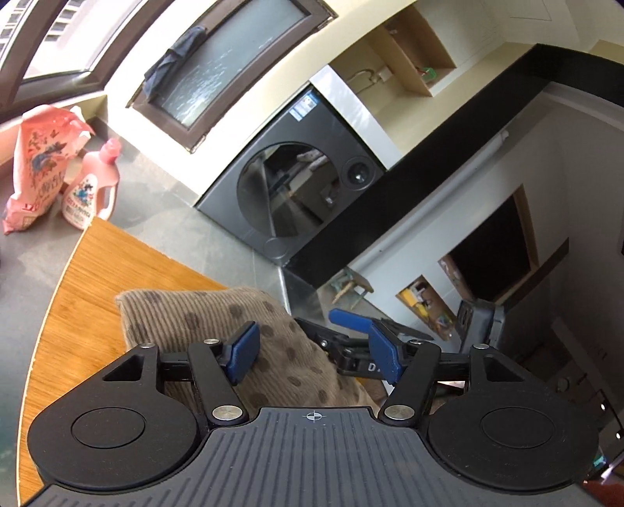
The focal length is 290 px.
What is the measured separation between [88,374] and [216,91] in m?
1.331

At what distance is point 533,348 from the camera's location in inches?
195.12

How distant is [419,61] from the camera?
1611 mm

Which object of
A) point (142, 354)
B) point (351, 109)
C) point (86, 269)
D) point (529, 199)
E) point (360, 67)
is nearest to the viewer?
point (142, 354)

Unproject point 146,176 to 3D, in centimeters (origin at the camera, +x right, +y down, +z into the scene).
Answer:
(-78.7, -39.3, 118.9)

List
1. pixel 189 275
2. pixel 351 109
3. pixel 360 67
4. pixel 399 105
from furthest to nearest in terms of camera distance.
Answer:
pixel 399 105 > pixel 360 67 > pixel 351 109 > pixel 189 275

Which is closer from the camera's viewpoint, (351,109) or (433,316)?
(351,109)

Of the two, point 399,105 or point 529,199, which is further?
point 529,199

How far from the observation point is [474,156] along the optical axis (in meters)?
1.755

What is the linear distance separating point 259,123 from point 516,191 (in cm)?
244.1

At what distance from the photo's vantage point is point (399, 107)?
1.790m

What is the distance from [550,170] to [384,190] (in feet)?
7.143

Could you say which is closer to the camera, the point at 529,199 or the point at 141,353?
the point at 141,353

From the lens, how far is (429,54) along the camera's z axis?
5.086ft

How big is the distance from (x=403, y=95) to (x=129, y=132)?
1.830 m

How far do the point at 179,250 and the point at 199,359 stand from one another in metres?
1.111

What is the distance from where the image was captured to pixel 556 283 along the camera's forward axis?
350.6 cm

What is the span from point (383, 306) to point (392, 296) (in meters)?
0.142

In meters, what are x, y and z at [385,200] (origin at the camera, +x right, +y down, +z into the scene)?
(0.400, -0.321, 1.557)

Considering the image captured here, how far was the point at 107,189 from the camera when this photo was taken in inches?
26.69

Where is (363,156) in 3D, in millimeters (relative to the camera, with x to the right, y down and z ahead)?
(251, -505, 1362)

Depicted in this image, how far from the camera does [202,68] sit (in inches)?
40.73

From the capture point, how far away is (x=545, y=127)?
72.24 inches
